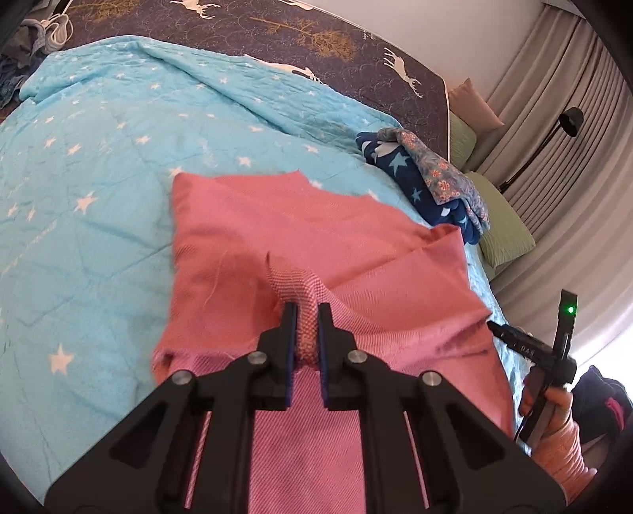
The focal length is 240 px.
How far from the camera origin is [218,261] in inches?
5.75

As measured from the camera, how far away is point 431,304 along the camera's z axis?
0.702 feet

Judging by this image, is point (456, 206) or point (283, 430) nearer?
point (283, 430)

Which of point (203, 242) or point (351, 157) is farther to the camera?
point (351, 157)

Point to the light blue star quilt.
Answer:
[99, 157]

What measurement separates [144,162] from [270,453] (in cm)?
27.1

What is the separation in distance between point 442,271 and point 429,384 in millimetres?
238

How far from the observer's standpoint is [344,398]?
0.065 m

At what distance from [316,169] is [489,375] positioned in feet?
1.143

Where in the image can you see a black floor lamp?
[570,118]

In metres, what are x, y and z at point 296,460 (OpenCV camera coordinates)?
(-0.006, 0.113, 0.097)

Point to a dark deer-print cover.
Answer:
(276, 35)

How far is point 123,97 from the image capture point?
1.083 feet

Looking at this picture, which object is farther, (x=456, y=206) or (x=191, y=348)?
(x=456, y=206)

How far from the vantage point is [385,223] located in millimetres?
277

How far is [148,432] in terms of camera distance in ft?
0.142

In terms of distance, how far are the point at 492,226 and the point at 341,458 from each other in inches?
41.65

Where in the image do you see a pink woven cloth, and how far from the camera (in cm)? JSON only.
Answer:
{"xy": [276, 233], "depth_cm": 18.9}

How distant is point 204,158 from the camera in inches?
9.41

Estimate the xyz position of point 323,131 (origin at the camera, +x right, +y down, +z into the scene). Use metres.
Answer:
(0.046, -0.319, 0.588)

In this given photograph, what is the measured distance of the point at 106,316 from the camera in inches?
4.27
